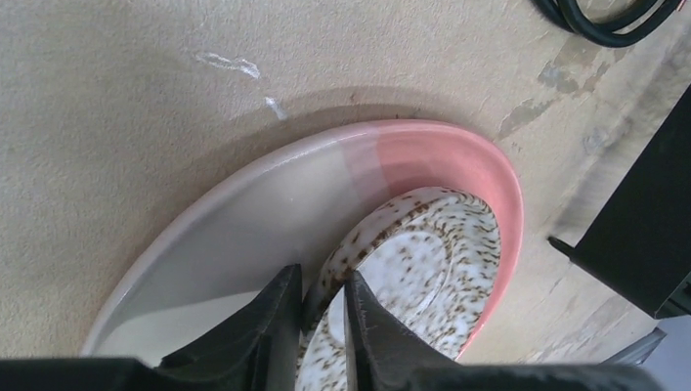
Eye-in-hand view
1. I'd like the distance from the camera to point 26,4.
84 mm from the camera.
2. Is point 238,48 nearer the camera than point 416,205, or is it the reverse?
The closer one is point 238,48.
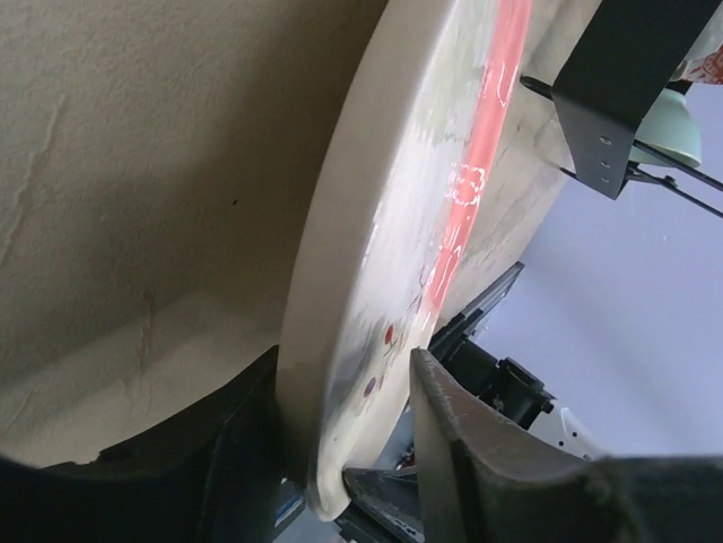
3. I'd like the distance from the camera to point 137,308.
133 mm from the camera.
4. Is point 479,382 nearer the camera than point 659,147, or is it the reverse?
The closer one is point 659,147.
